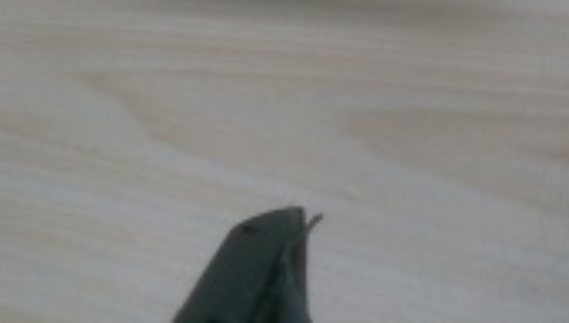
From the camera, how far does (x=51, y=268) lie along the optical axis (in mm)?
190

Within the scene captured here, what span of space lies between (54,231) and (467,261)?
0.354 feet

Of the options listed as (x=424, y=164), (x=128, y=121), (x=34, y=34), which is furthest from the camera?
(x=34, y=34)

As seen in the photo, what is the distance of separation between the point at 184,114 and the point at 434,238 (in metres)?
0.079

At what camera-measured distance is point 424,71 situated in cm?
17.9

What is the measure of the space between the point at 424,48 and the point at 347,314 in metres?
0.071

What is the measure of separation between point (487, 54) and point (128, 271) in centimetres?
10.2

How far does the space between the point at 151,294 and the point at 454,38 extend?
0.318 ft

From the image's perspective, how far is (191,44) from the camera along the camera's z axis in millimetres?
213

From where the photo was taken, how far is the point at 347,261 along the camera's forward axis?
0.160 meters

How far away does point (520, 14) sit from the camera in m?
0.176

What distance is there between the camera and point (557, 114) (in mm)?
159

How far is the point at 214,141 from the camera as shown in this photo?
0.192 m

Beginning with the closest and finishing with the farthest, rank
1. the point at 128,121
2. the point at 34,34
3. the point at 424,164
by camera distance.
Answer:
the point at 424,164
the point at 128,121
the point at 34,34

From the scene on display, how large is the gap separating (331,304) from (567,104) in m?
0.070

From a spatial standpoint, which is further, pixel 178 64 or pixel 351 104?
pixel 178 64

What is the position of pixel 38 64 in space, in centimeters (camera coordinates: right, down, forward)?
(-7.2, -2.8, 23.2)

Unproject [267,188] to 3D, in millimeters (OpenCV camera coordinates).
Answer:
(-3, 7, 178)

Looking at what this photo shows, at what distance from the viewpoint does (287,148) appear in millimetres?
182

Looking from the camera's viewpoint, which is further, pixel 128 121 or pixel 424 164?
pixel 128 121

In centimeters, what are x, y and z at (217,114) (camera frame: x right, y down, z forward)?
(-1.6, -1.2, 19.6)

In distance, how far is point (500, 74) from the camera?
0.170 metres
